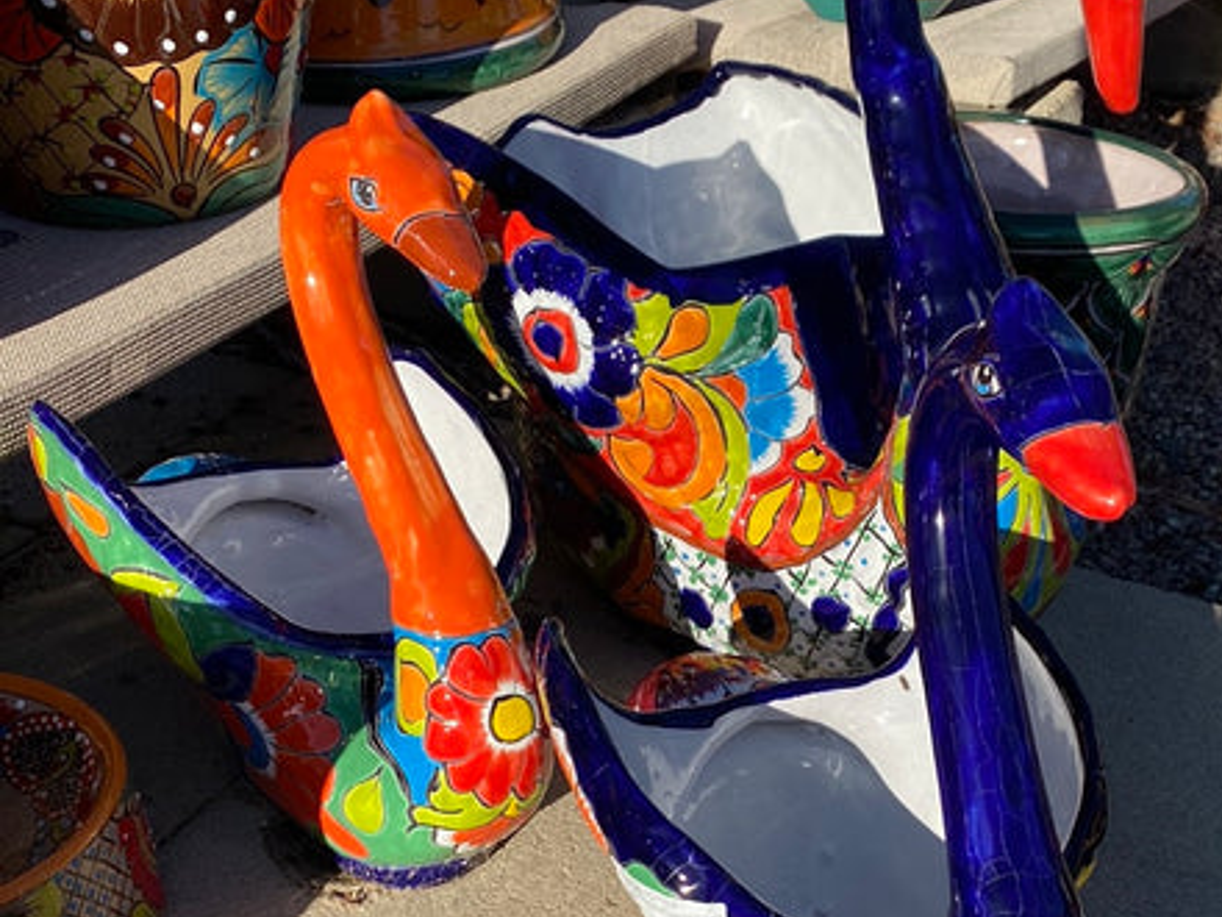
From the viewpoint of this photo, the green painted pot located at (1090, 223) is 6.3 feet away.
